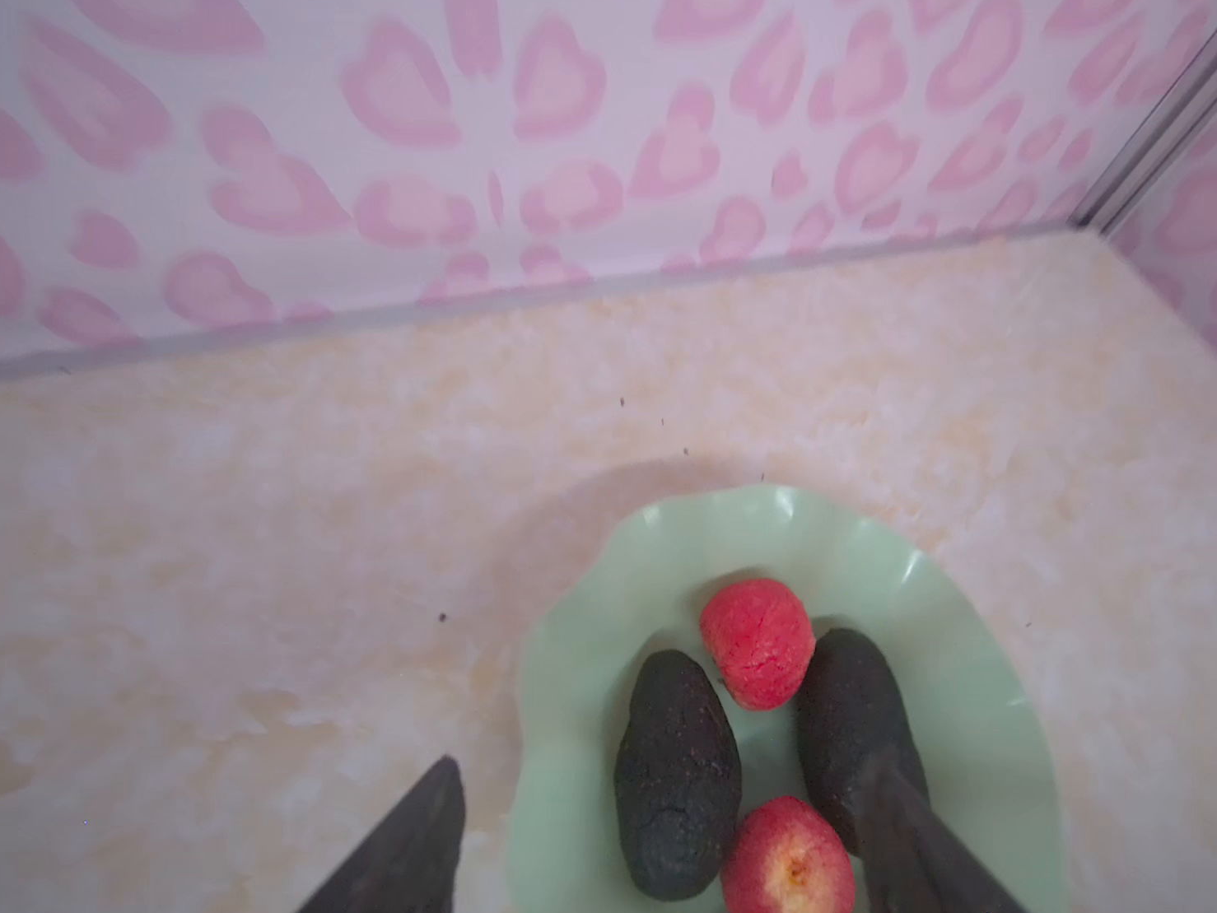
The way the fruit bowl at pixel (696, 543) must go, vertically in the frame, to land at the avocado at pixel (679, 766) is down.
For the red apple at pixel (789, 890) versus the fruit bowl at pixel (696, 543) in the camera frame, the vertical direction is down.
